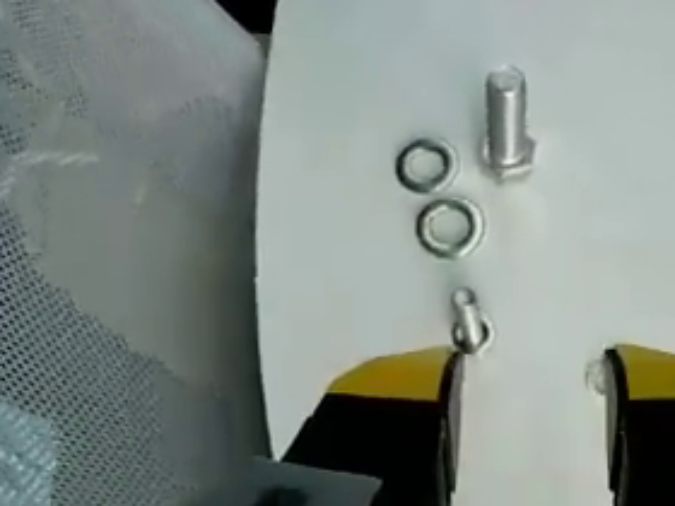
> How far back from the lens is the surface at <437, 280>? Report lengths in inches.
10.1
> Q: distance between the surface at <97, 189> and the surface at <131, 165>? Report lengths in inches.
1.2
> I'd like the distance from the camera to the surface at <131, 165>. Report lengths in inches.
11.0
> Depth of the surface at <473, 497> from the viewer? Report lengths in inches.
8.2
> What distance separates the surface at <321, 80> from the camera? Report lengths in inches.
13.5
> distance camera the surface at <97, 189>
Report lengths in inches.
10.0
